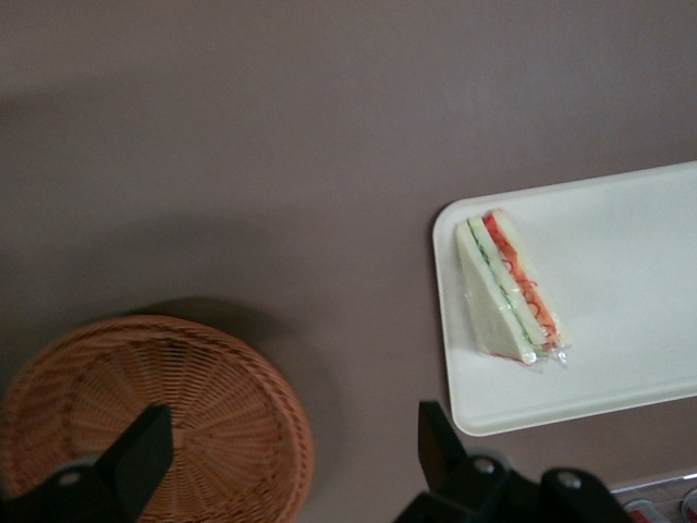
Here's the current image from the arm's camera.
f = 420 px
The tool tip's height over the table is twenty-seven centimetres.
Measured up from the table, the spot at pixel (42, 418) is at three centimetres.
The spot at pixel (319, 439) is zero centimetres above the table.
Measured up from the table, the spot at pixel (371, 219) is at zero centimetres.
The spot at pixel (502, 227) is two centimetres above the table.
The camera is forty-one centimetres above the table.
